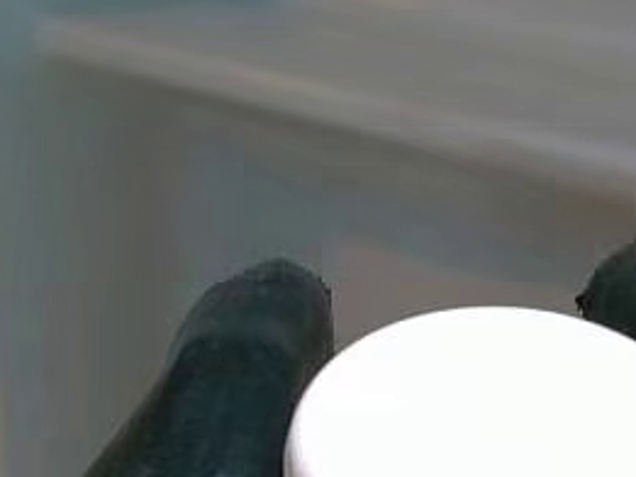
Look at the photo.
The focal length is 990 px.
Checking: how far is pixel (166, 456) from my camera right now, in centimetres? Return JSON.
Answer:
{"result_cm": 6.6}
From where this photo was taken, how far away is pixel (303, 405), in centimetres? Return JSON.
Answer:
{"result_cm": 6.7}
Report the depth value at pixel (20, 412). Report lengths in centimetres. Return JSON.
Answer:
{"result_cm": 31.5}
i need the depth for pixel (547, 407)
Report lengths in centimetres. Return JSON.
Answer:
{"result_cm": 6.5}
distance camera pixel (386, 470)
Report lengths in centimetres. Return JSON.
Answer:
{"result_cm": 6.1}
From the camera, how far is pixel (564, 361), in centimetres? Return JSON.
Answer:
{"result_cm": 6.8}
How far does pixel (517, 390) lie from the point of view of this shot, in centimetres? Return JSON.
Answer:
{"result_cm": 6.6}
